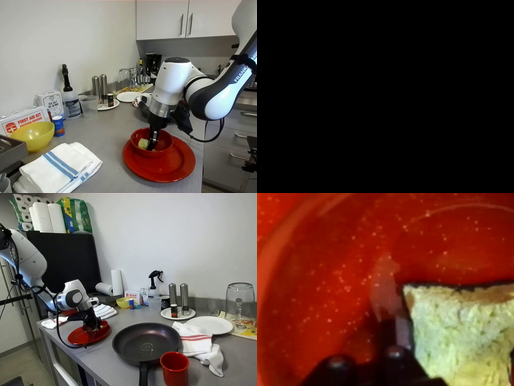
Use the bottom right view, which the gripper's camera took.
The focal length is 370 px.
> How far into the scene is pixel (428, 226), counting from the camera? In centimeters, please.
15.5 centimeters
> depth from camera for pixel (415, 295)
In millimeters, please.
153 millimeters
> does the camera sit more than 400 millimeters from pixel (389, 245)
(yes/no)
no
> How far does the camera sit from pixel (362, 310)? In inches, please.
6.8 inches
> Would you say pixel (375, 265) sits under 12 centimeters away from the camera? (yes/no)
no
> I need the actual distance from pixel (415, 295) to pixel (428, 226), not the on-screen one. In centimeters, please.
3.0 centimeters
